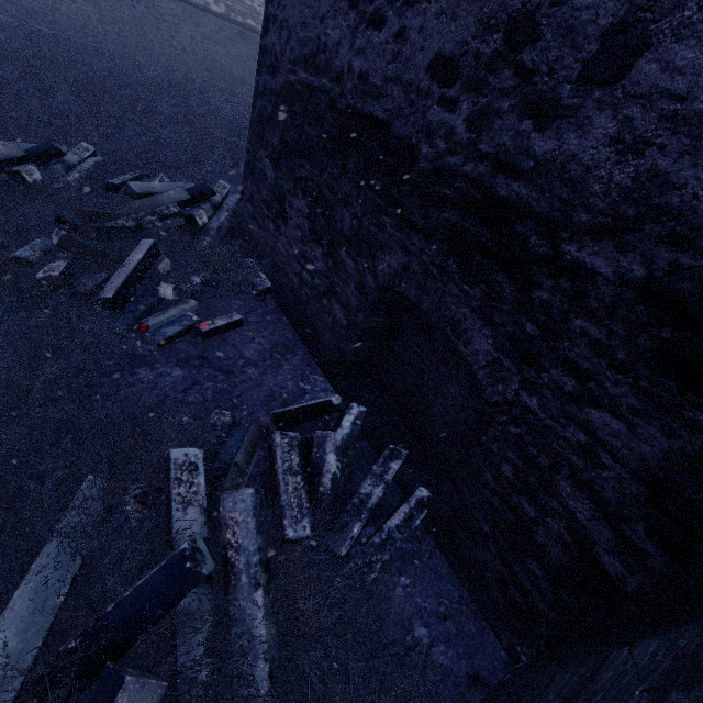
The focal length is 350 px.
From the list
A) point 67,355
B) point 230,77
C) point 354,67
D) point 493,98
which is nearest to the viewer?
point 493,98

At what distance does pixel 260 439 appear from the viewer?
2.81 m

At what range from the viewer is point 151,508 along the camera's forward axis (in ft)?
6.70

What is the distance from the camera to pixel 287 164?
13.0 ft

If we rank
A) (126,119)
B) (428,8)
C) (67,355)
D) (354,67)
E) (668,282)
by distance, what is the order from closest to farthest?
(668,282), (428,8), (67,355), (354,67), (126,119)

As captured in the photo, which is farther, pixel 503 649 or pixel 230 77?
pixel 230 77

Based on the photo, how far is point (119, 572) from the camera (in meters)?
1.75

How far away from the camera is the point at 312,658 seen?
1769mm

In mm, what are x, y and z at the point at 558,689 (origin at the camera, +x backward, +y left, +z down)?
(-1602, -943, 1539)

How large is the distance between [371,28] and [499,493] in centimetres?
345

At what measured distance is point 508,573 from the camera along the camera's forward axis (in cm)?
229

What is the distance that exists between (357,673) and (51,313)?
3456mm

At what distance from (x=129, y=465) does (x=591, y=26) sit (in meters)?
3.23

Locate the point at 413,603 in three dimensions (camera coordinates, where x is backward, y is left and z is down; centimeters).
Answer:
(-244, -43, 175)

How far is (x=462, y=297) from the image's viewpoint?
7.51ft

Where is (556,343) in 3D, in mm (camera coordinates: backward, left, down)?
(-1851, -1079, -43)

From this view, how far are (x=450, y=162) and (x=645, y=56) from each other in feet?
3.22

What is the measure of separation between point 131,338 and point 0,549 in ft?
6.92

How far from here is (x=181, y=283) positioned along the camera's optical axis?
407 centimetres

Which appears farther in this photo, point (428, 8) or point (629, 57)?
point (428, 8)

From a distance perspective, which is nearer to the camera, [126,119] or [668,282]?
[668,282]

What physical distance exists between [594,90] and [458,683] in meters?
3.30

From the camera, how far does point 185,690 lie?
5.21 feet
